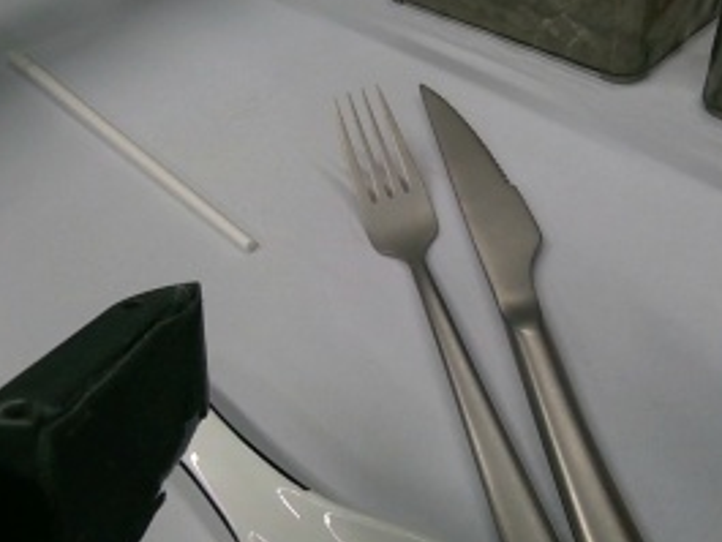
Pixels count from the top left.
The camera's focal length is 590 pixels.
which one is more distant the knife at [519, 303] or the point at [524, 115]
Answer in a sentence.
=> I'd go with the point at [524, 115].
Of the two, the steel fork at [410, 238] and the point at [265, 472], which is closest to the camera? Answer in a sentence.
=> The closer one is the point at [265, 472].
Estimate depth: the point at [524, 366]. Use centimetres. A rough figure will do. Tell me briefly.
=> 15 cm, roughly.
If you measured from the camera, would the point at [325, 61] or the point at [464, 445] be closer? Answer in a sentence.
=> It looks like the point at [464, 445] is nearer.
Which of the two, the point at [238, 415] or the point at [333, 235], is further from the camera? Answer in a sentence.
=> It would be the point at [333, 235].
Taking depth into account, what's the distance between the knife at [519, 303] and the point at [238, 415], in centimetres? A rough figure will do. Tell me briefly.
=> Roughly 8 cm.
